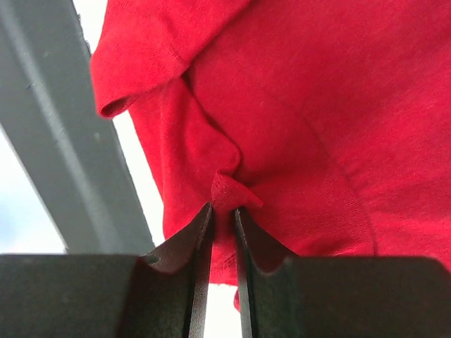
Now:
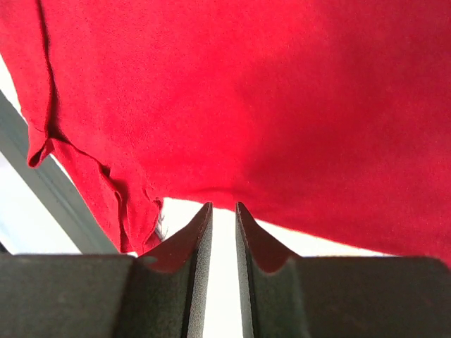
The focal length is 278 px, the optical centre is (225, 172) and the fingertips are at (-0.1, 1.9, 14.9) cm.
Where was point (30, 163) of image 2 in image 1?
[104, 111]
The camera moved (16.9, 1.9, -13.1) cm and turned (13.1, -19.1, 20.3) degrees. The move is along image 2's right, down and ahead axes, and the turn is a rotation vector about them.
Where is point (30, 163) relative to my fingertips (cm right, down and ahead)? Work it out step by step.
Match in image 1: (104, 111)
Lens distortion: small
With the camera's turn undone = (104, 111) rotated by (-13.1, 19.1, -20.3) degrees = (201, 203)
Parallax in x = 201 - 30 = 171 px
Pixels from centre = 201 - 225 = -24 px
Depth = (focal length * move right - pixels from centre * move ahead) / parallax = (278 * 16.9 - (-24) * (-13.1)) / 171 = (4698.2 - 314.4) / 171 = 4383.8 / 171 = 25.6 cm
Right of the camera: about -18.2 cm
Down from the camera: about -0.8 cm
From the fingertips = (right, down, depth) - fingertips = (-18.2, -0.8, 25.6) - (-0.1, 1.9, 14.9) = (-18.1, -2.7, 10.7) cm
Is that point where the fingertips would close? no
